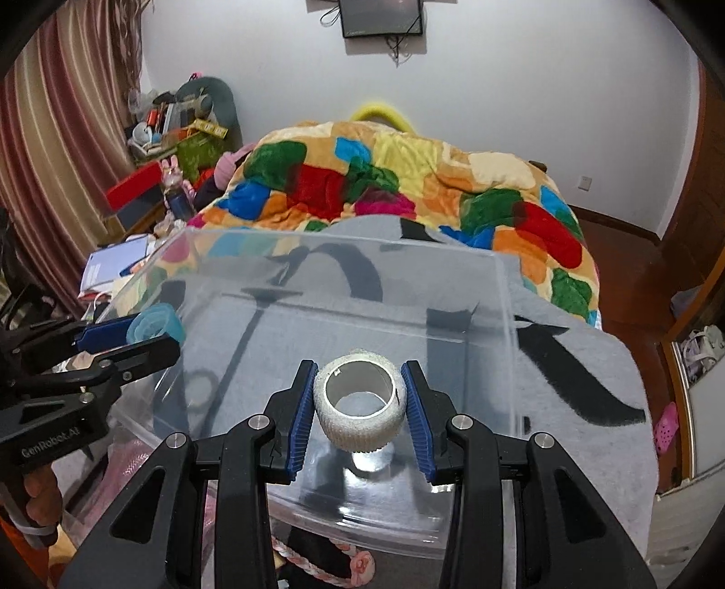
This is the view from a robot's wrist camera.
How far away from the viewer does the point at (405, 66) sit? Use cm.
105.4
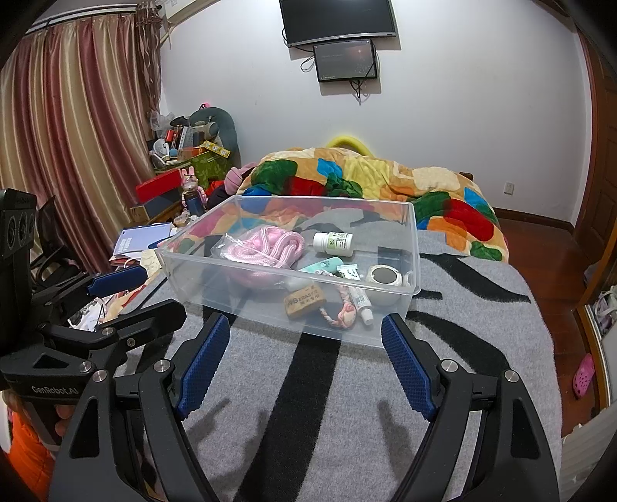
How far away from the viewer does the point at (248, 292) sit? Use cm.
20.7
